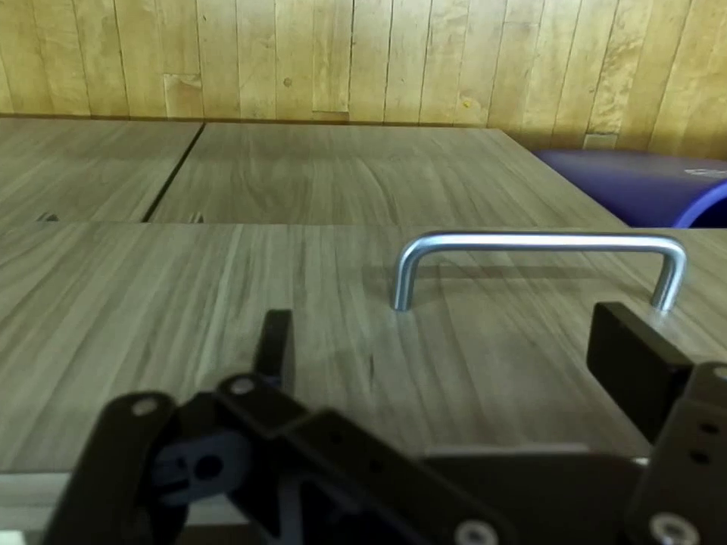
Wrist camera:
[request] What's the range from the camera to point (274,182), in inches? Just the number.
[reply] 23.2
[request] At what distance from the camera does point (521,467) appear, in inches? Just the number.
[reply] 3.8
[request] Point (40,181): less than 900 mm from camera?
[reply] yep
